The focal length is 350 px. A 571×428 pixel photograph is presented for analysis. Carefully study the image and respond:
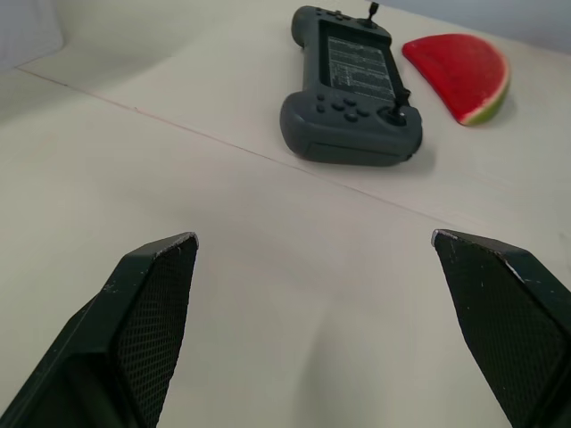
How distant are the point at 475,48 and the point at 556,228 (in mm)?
192

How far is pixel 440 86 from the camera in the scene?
0.985 ft

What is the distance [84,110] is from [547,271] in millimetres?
269

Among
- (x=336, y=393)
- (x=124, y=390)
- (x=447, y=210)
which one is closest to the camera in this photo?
(x=124, y=390)

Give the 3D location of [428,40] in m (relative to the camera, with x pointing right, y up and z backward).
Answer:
(0.142, 0.170, -0.346)

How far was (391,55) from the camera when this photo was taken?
305 millimetres

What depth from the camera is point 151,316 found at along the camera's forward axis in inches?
2.63

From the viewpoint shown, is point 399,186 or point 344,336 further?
point 399,186

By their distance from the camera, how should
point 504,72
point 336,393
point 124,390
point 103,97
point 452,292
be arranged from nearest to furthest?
point 124,390 → point 452,292 → point 336,393 → point 103,97 → point 504,72

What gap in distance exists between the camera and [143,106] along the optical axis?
25.0cm

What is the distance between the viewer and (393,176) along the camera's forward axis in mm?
229

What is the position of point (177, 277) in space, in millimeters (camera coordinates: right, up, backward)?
(-26, -16, -82)

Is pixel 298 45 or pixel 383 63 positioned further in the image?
pixel 298 45

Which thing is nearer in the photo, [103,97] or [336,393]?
[336,393]

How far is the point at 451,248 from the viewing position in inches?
3.62

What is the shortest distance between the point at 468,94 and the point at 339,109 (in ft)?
0.490

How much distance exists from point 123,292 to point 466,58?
351mm

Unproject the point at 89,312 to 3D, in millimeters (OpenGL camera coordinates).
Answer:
(-34, -18, -60)

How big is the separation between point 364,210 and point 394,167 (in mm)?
50

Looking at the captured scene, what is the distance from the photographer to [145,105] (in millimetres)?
251

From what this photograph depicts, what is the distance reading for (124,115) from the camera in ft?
0.787

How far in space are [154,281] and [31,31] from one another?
1.013 feet

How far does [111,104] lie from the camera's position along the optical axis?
9.70 inches
